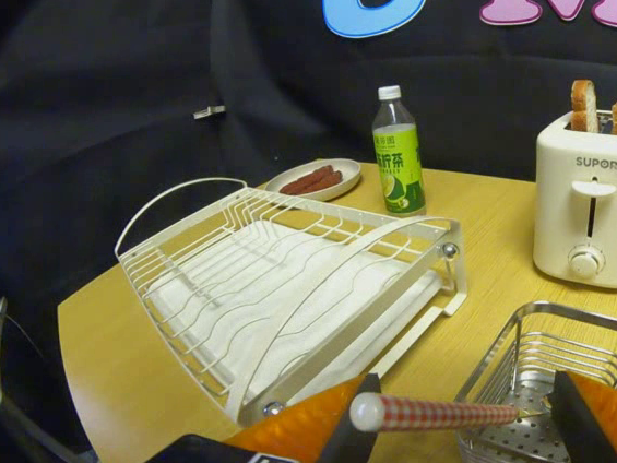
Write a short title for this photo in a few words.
Kitchen items on a wooden tabletop
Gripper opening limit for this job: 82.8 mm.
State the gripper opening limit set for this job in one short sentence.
The gripper opening limit is 82.8 mm.
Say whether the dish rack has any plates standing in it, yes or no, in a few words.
No, no plates in it.
At what distance from the camera does the white toaster at (600, 201) appear, in centimeters?
21.2
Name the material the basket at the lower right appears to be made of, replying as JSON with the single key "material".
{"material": "metal"}
